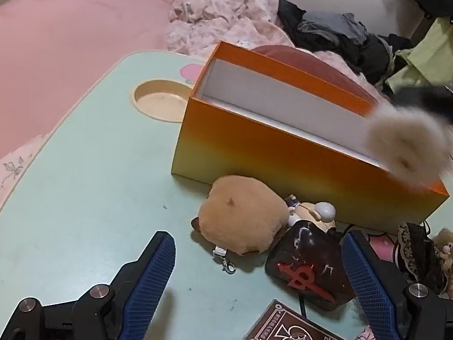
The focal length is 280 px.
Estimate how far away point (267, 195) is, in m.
0.17
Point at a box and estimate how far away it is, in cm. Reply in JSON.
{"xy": [303, 144], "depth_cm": 17.1}
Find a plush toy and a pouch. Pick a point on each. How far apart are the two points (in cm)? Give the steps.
Plush toy: at (242, 216), depth ≈ 16.0 cm
Pouch: at (310, 269), depth ≈ 14.7 cm
Gap across the image ≈ 4.9 cm
Depth gap = 16.0 - 14.7 = 1.3 cm
Distance = √(gap across the image² + depth gap²) = √(4.9² + 1.3²) = 5.1 cm
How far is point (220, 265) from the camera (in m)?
0.16
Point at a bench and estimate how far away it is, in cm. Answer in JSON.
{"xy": [79, 180], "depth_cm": 16.1}
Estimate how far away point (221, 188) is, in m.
0.17
